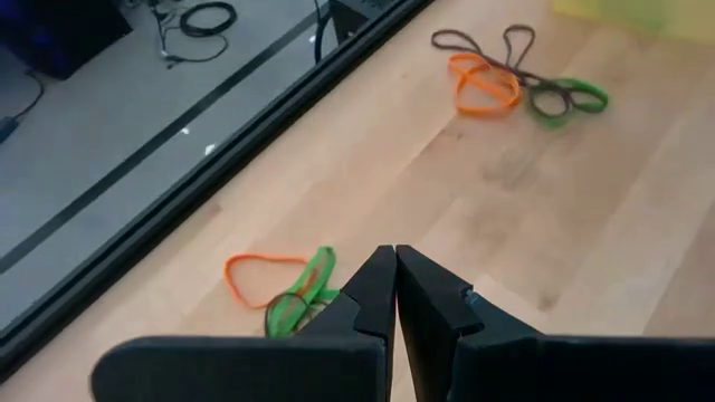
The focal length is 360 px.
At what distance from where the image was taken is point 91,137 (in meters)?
1.599

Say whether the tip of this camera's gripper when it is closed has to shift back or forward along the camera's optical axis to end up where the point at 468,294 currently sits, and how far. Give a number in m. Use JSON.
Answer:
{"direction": "back", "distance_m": 0.036}

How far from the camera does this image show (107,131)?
1.608m

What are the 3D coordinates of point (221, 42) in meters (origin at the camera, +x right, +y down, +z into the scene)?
(-0.692, -0.807, 1.795)

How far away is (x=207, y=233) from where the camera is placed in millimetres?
291

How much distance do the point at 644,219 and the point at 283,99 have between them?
0.977ft

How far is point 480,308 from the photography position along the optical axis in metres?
0.067

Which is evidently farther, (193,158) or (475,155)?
(193,158)

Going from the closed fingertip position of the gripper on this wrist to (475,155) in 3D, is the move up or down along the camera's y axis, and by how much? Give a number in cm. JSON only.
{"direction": "up", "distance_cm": 5.9}

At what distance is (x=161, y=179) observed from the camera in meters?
1.429

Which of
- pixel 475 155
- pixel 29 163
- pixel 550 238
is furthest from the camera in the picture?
pixel 29 163

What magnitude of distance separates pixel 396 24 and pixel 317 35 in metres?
1.057

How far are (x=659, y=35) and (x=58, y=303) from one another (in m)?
0.545

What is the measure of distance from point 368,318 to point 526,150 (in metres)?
0.269

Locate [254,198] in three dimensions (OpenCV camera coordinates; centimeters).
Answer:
(-8.8, -0.5, 30.1)

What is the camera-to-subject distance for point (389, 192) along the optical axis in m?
0.288

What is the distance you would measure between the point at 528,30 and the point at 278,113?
0.257 m

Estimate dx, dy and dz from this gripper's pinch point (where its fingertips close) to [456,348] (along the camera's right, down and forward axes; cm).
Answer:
(0.5, 0.4, -5.1)

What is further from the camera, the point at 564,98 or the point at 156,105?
the point at 156,105

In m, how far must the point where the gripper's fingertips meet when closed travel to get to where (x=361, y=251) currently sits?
0.159

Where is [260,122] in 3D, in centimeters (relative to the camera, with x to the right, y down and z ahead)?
(-8.8, -7.3, 31.9)

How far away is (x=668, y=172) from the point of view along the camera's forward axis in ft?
0.870

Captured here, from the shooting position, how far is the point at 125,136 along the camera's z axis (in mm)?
1573

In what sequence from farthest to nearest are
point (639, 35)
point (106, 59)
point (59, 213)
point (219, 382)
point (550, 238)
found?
point (106, 59) > point (59, 213) > point (639, 35) > point (550, 238) > point (219, 382)

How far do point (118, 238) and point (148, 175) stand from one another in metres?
1.359

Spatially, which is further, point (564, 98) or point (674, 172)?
point (564, 98)

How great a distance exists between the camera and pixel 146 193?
55.30 inches
